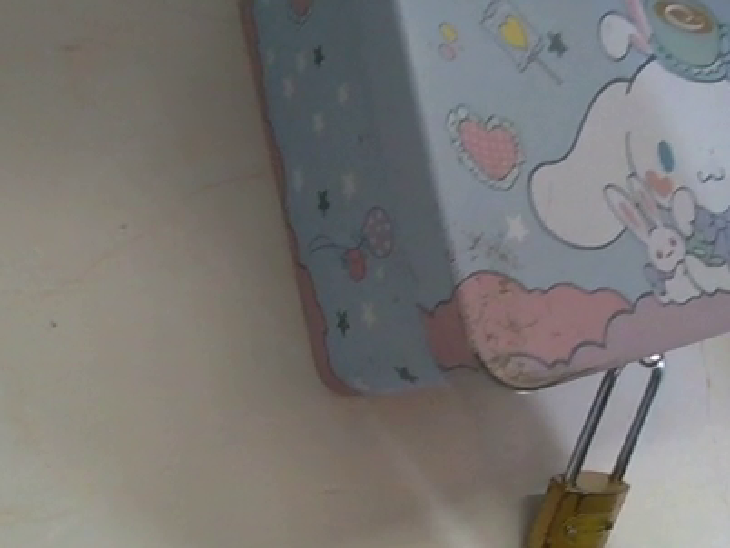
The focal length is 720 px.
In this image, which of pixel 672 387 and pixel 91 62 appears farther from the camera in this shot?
pixel 672 387

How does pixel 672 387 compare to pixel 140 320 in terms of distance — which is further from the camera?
pixel 672 387

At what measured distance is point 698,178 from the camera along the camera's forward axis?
178mm

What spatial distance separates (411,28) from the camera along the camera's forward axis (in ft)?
0.464

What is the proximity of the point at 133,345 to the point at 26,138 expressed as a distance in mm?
54

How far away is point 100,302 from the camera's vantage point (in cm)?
17.5

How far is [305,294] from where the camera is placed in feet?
0.643

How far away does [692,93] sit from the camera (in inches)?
7.19

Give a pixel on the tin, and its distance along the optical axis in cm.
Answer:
(563, 138), 15.7 cm

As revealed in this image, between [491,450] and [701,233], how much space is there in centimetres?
9.3

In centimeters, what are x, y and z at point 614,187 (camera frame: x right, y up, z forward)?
(5.7, 2.0, 16.2)

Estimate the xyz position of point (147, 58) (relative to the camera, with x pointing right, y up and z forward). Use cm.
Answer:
(-5.5, 5.5, 19.3)

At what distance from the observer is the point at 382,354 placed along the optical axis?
0.167 meters

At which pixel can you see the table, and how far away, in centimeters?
[73, 265], 17.4 centimeters

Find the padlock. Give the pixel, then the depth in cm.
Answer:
[578,510], 20.9 cm

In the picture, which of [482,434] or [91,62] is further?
[482,434]

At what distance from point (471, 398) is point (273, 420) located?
6.6 centimetres

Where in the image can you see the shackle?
(618, 420)

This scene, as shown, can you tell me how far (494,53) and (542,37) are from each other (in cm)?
1.5

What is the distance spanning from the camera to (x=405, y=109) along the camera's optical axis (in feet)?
0.468

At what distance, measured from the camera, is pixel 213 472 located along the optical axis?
17.9cm
